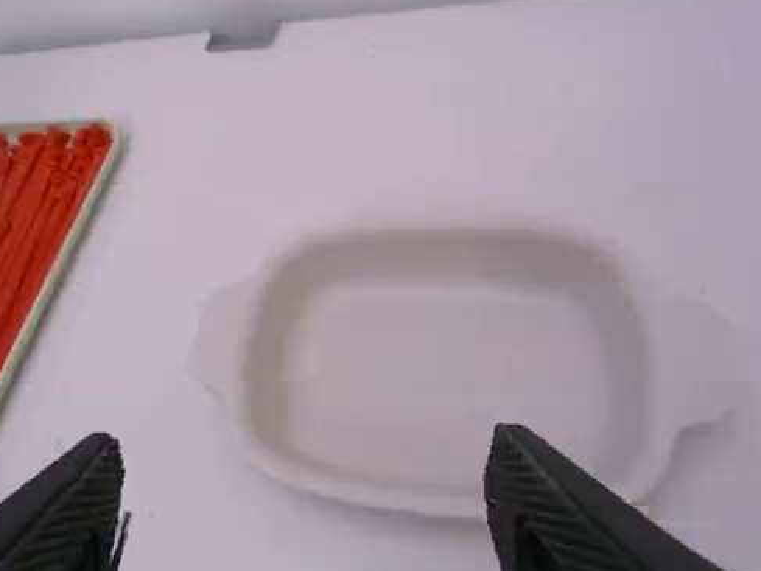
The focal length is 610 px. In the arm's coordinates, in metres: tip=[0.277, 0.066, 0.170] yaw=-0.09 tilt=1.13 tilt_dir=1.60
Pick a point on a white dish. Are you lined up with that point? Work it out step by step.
White dish: pixel (456, 364)
Going straight down, the gripper lands: below the image
Offset right in the image ~ 0.029 m
Offset up in the image ~ 0.113 m
Image right, in the arm's axes = (cos(yaw), sin(yaw)) = (cos(-0.09), sin(-0.09)) = (0.996, -0.090)
Image up, in the arm's axes = (-sin(yaw), cos(yaw)) = (0.090, 0.996)
Move = offset right * image right + offset up * image up = 0.029 * (0.996, -0.090) + 0.113 * (0.090, 0.996) = (0.039, 0.110) m
Goal = tip + move = (0.277, 0.066) + (0.039, 0.110) = (0.316, 0.176) m
Length of the move = sqrt(0.039**2 + 0.110**2) = 0.117 m
Lined up (within 0.02 m)? 0.117 >= 0.02, so no
